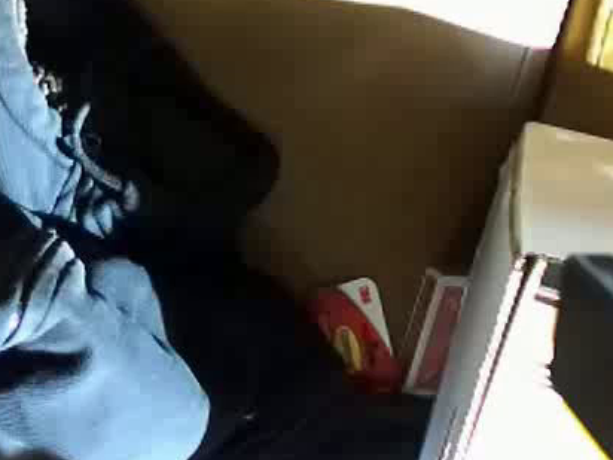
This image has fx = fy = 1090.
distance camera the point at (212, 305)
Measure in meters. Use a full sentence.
The point at (212, 305) sits 0.674 m from the camera.
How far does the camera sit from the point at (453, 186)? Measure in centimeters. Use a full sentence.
Along the camera's viewing axis, the point at (453, 186) is 76.1 cm out.
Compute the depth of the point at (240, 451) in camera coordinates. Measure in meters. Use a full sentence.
The point at (240, 451) has a depth from the camera of 0.688 m.
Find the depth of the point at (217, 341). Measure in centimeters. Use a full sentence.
The point at (217, 341) sits 66.3 cm from the camera.
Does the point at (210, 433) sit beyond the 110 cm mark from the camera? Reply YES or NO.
NO
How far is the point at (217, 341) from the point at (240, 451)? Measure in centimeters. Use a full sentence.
The point at (217, 341) and the point at (240, 451) sit about 7.6 cm from each other.
